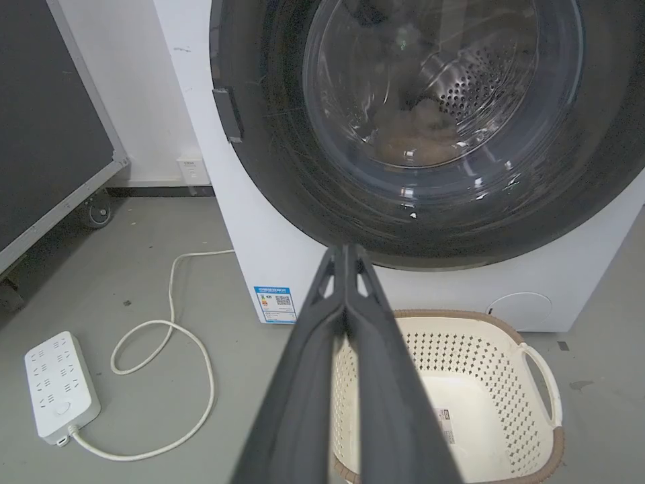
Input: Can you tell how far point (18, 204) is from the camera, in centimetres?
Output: 80.8 cm
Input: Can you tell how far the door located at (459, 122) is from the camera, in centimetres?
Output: 40.8 cm
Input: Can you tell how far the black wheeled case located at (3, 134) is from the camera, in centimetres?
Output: 76.7 cm
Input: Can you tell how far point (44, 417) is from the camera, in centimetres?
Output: 60.5 cm
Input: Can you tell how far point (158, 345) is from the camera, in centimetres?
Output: 72.8 cm
